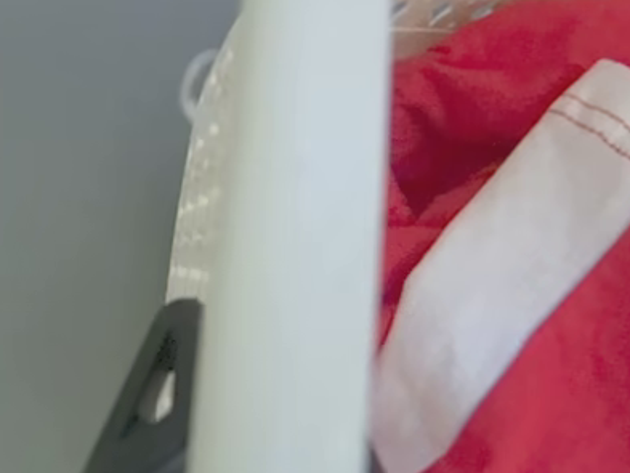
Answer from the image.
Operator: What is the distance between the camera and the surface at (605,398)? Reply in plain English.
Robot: Roughly 149 millimeters.
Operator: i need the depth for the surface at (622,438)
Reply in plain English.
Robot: Approximately 147 millimeters.
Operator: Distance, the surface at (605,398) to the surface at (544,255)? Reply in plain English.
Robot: Roughly 28 millimeters in a straight line.
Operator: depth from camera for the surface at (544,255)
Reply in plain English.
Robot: About 155 millimeters from the camera.
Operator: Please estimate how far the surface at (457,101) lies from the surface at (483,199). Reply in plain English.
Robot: Best guess: 25 millimeters.
